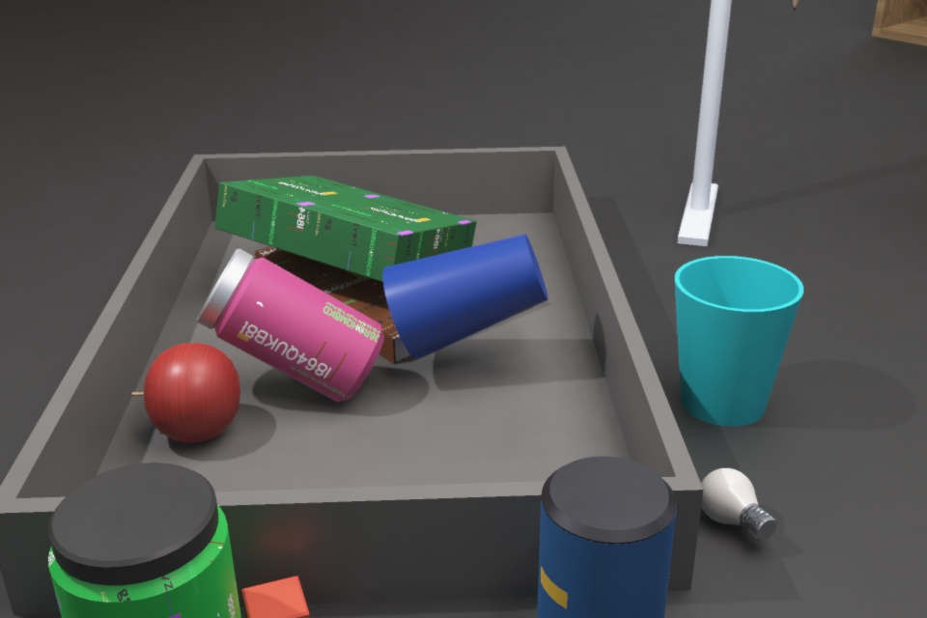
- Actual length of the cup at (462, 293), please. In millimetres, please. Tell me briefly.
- Estimated 117 mm.
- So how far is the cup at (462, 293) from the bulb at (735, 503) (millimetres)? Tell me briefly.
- Straight line: 252 mm.
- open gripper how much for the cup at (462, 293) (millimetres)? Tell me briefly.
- 65 mm wide.
